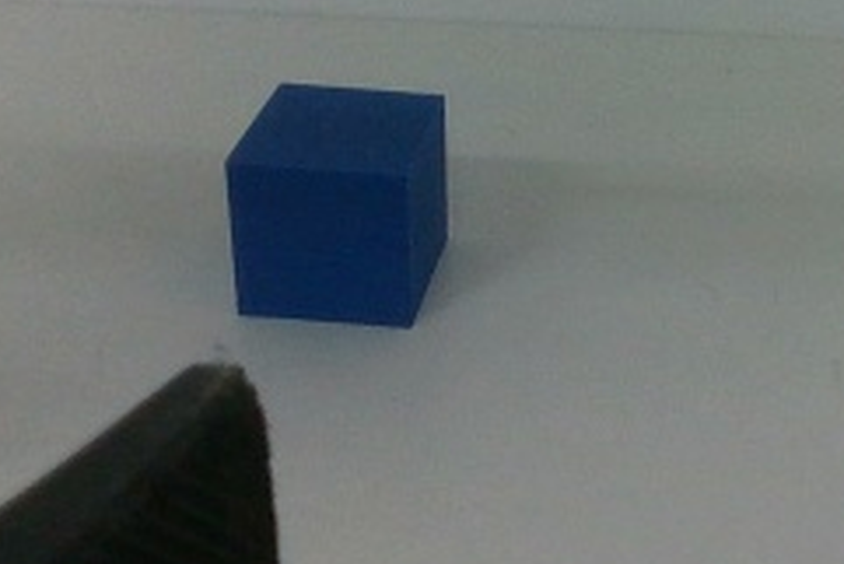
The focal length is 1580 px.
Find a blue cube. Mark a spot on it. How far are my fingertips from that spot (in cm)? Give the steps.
Where the fingertips would meet: pixel (747, 498), depth ≈ 11.9 cm
Blue cube: pixel (337, 204), depth ≈ 43.5 cm
Ahead = object depth − fingertip depth = 43.5 − 11.9 = 31.6 cm
Right of the fingertips ≈ -9.3 cm
Down from the fingertips ≈ 0.5 cm
Straight-line distance = √(ahead² + right² + down²) = √(31.6² + (-9.3)² + 0.5²) = 32.9 cm
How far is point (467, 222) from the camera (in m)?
0.509
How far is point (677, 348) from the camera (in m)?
0.451
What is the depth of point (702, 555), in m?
0.375
